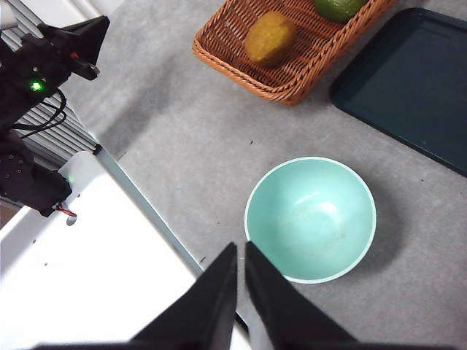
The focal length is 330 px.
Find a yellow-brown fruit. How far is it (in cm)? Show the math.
Location: (271, 38)
Opposite edges: (250, 28), (289, 51)
Size in pixels = √((289 - 250)² + (51 - 28)²) = 45 px
Real size ≈ 6.0 cm
Distance from the camera = focal length · real size / size in pixels = 330 · 6.0 / 45 = 44.0 cm
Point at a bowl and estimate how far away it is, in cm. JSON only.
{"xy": [311, 219], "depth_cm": 35.8}
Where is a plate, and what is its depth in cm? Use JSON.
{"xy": [408, 81], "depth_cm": 37.8}
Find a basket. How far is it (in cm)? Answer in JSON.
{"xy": [292, 52], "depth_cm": 45.4}
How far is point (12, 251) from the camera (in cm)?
50.5
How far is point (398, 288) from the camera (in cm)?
30.1
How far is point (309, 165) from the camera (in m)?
0.340
